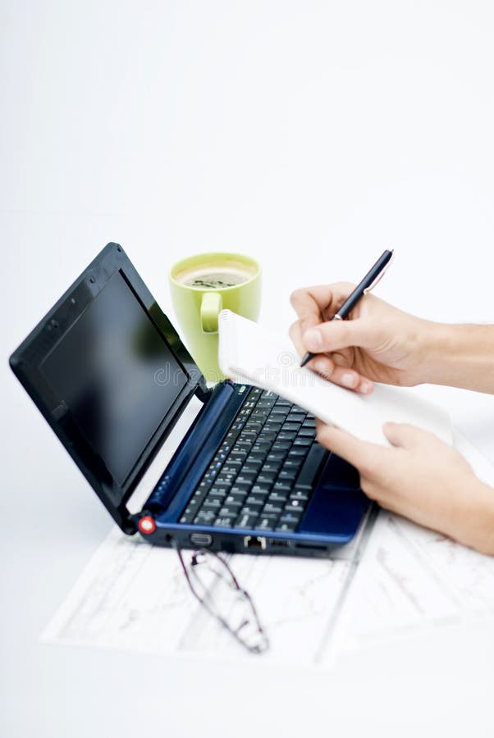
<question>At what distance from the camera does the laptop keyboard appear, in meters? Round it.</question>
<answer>0.87</answer>
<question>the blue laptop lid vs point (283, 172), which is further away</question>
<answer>point (283, 172)</answer>
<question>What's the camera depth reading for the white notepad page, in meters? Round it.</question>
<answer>0.87</answer>
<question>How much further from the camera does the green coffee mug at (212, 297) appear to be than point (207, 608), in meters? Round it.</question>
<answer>0.19</answer>
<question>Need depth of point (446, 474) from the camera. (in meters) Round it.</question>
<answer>0.83</answer>
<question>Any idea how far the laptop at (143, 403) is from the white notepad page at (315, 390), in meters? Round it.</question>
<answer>0.13</answer>
